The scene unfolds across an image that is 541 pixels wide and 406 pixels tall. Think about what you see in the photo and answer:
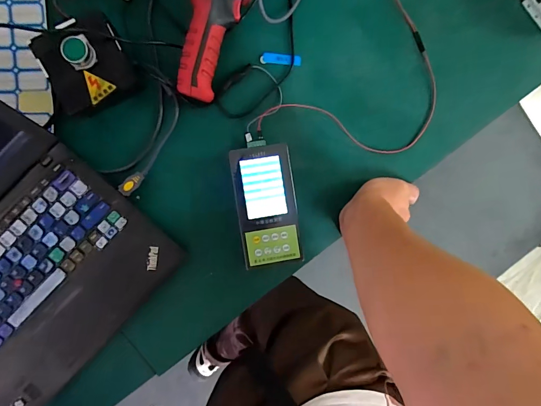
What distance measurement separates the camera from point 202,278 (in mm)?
455

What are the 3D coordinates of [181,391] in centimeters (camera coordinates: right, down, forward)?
(-33.4, 70.8, 129.0)

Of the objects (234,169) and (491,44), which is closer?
(234,169)

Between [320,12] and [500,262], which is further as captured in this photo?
[500,262]

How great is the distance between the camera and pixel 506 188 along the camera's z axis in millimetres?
1354

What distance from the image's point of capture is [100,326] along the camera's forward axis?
432 mm

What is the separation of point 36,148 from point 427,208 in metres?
1.389

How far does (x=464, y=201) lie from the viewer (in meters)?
1.392

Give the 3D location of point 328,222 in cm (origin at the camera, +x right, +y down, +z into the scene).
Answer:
(7.7, 2.6, 46.2)

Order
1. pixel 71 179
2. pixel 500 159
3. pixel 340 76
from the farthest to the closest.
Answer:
pixel 500 159 → pixel 340 76 → pixel 71 179

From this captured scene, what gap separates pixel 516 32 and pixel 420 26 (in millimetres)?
140

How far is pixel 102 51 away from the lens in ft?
1.244

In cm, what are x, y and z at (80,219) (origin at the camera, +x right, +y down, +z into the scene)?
(-23.3, 2.0, 42.0)

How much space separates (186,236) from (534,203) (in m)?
1.467

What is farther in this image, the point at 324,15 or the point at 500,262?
the point at 500,262

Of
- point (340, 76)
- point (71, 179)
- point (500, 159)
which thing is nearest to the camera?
point (71, 179)

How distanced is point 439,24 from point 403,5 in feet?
0.174

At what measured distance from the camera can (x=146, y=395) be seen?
4.201 feet

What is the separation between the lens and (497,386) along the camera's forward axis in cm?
18.3

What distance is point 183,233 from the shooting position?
1.472ft

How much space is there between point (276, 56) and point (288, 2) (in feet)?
0.227

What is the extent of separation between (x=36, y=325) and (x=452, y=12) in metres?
0.660

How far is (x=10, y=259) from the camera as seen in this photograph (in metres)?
0.411
